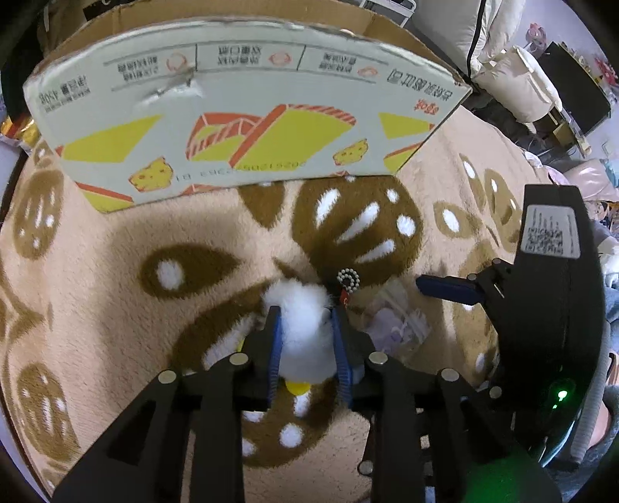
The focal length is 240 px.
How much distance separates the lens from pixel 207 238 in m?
0.137

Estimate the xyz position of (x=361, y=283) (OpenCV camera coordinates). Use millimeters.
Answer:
(38, 22, 161)

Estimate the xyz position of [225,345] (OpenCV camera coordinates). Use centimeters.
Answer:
(-4.5, 5.3, 12.2)

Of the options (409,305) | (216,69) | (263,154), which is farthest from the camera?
(409,305)

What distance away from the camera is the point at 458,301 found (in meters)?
0.148

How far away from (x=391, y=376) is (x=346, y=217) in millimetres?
126

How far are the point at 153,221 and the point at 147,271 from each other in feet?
0.105

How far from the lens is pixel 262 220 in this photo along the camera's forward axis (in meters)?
0.150

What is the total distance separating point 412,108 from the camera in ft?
0.374

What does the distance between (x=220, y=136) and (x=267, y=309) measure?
0.320ft

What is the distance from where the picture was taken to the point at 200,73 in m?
0.063

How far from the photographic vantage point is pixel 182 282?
0.412ft

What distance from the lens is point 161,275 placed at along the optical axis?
0.404 feet

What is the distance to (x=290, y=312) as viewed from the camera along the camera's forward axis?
0.134 metres

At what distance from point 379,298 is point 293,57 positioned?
0.502 feet

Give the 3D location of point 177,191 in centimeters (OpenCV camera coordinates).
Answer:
(-8.0, -3.7, 12.9)

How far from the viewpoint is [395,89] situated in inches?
3.80

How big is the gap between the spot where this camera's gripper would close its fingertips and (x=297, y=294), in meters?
0.016

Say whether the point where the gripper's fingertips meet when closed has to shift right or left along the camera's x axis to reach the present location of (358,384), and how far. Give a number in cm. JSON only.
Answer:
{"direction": "right", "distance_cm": 1.8}

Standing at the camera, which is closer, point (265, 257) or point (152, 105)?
point (152, 105)

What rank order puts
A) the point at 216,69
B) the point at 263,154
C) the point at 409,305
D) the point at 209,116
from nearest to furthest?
1. the point at 216,69
2. the point at 209,116
3. the point at 263,154
4. the point at 409,305

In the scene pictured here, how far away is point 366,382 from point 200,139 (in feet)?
0.410

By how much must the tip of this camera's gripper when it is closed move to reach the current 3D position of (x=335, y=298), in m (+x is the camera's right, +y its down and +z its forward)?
(0.019, -0.004, 0.021)

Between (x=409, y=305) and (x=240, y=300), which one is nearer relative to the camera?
(x=240, y=300)

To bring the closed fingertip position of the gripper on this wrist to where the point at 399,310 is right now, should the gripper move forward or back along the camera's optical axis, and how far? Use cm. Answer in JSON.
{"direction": "forward", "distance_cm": 3.3}

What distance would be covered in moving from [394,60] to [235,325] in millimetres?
160

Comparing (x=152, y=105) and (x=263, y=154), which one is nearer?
(x=152, y=105)
